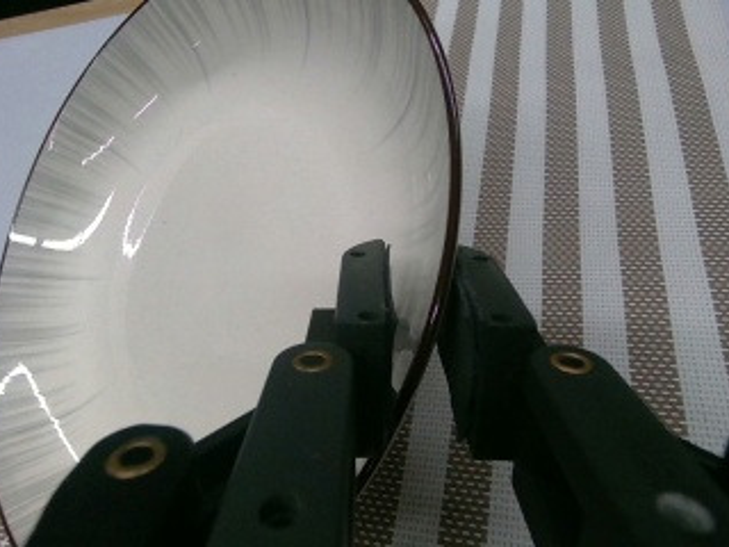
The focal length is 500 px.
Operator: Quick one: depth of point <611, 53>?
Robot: The camera is 20.5 cm from point <611, 53>.
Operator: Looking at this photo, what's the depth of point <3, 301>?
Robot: I'd say 17.6 cm.
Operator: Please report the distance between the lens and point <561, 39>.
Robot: 21.9 cm from the camera.
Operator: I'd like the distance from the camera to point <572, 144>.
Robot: Approximately 18.1 cm.
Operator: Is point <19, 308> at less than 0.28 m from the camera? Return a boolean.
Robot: True
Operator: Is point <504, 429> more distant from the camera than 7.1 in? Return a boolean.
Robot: False
